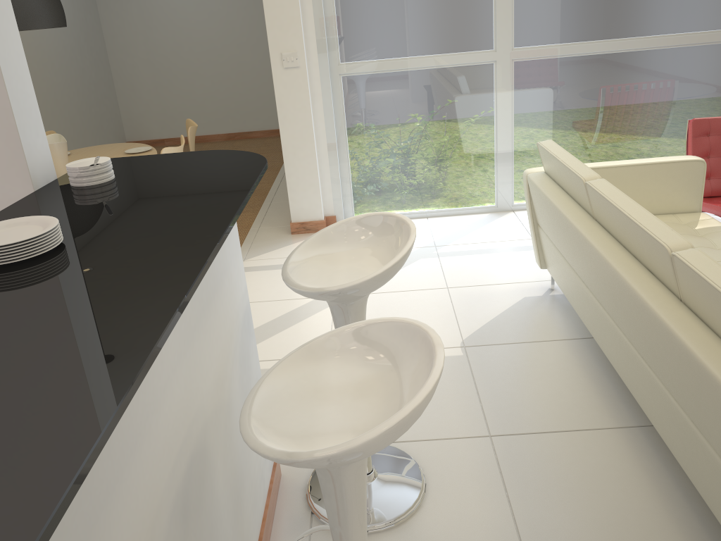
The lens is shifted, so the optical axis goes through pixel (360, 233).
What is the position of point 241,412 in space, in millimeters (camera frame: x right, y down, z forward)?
(-253, 381, 1329)

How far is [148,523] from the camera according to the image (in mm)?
1163

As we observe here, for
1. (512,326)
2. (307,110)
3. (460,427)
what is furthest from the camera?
(307,110)

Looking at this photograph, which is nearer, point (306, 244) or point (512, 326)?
point (306, 244)

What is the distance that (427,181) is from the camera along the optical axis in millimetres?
5005

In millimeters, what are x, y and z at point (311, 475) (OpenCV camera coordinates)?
(-186, 918, 2364)

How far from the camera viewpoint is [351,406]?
4.33 feet

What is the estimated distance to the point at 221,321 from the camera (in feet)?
5.81

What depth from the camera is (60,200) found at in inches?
73.5

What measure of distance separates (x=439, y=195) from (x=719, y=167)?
1971mm

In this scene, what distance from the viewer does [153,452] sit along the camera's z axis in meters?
1.21

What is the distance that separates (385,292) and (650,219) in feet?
6.51

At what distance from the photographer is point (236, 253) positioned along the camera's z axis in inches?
79.1

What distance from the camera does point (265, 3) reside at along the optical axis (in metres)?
4.40

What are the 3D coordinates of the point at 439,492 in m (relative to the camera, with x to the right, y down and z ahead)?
(0.29, 0.94, 2.27)

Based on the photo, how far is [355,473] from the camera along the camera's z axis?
1337 millimetres

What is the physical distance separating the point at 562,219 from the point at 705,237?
0.91m

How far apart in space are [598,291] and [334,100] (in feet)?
9.26

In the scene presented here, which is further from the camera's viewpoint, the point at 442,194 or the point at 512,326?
the point at 442,194

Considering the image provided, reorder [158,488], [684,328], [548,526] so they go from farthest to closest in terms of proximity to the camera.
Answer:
1. [548,526]
2. [684,328]
3. [158,488]

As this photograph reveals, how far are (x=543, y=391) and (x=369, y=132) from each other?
2.67 meters

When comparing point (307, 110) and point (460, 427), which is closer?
point (460, 427)

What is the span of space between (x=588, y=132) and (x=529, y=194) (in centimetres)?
173
